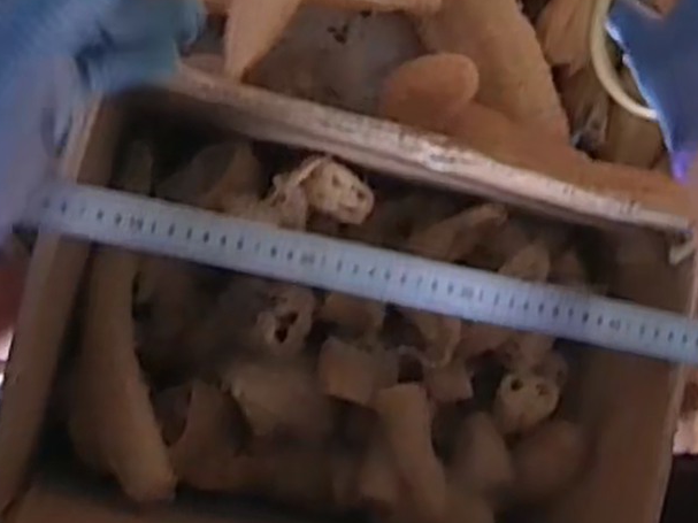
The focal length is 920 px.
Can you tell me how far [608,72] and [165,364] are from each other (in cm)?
38.6

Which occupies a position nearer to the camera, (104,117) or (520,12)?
(104,117)

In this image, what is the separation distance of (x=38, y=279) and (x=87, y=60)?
18.9cm

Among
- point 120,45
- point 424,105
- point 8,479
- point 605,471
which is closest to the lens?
point 120,45

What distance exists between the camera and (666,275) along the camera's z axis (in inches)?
24.20

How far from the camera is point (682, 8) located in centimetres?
49.3

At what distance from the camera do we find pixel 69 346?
25.32 inches

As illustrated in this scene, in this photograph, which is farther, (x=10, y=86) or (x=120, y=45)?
(x=120, y=45)

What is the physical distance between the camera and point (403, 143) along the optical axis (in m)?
0.555

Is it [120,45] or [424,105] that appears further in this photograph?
[424,105]

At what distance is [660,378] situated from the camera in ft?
1.952

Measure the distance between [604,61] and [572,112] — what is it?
0.301 metres

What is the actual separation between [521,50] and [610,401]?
32.2 cm

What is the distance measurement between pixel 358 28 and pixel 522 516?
0.461m

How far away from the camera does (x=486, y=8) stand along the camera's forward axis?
0.789 m

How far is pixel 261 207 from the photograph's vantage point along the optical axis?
0.641m

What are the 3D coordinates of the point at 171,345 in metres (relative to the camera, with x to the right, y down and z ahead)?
(-0.135, 0.064, 0.698)

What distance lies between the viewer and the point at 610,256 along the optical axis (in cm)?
68.4

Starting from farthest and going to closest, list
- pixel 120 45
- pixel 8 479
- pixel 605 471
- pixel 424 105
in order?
pixel 424 105
pixel 605 471
pixel 8 479
pixel 120 45

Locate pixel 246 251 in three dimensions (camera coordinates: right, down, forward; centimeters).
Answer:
(-7.1, -0.7, 63.8)

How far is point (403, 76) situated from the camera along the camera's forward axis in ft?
2.501

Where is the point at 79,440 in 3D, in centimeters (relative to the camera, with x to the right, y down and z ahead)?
(-18.8, 12.5, 64.0)
